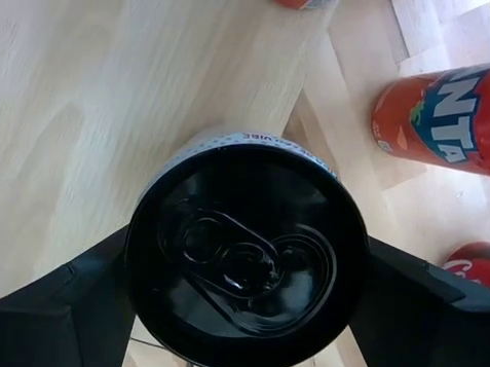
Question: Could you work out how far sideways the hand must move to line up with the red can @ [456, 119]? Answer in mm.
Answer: 125 millimetres right

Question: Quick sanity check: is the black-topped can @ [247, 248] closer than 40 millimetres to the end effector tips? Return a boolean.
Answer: true

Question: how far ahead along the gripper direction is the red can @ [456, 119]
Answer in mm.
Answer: 88 millimetres

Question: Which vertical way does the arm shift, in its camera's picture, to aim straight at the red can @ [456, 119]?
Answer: up

